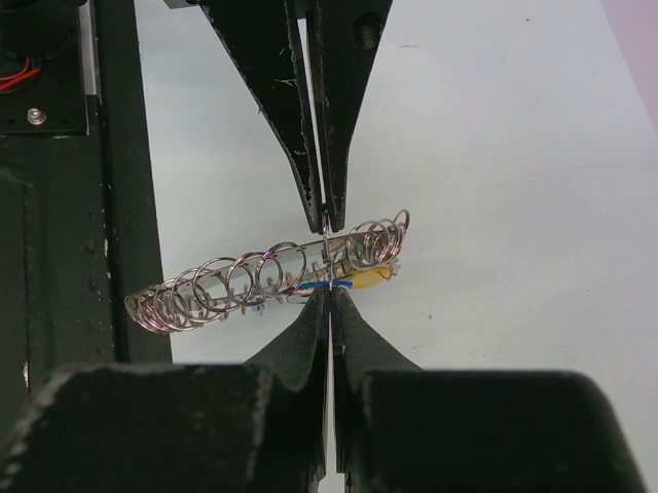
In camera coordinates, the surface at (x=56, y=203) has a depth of 0.345m.
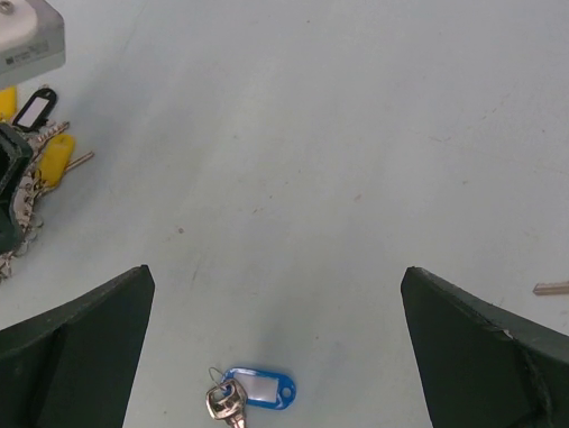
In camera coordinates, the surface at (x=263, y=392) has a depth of 0.279m.
